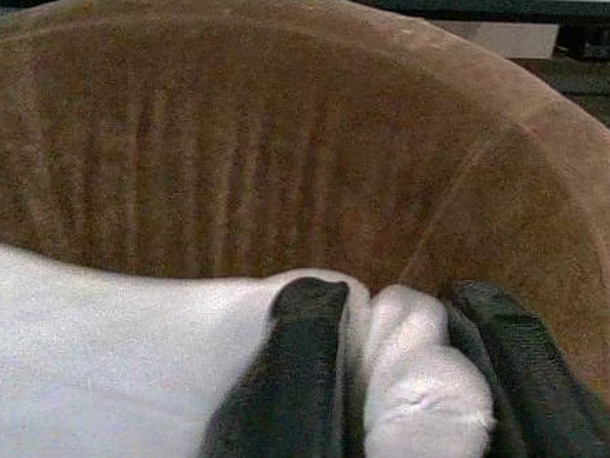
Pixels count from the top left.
Of the spot at pixel [602, 171] and the spot at pixel [316, 15], which sits deeper in the scene? -> spot at pixel [316, 15]
If you measured straight from the spot at pixel [287, 293] to the spot at pixel [50, 88] with a ruler, what would you get? Give it in m. Number only. -> 0.549
Depth-wise, the spot at pixel [50, 88] or the spot at pixel [331, 352]: which comes first? -> spot at pixel [331, 352]
Judging by depth only, is the spot at pixel [76, 152] nearer to the viewer than the spot at pixel [287, 293]? Write 1 for yes and 0 for no. -> 0
camera to the spot at pixel [134, 127] distance pls
Give it in m. Number only. -> 0.546
What's the 3D distance the spot at pixel [76, 152] to the spot at pixel [316, 15]? Give it in m. Number only. -> 0.266
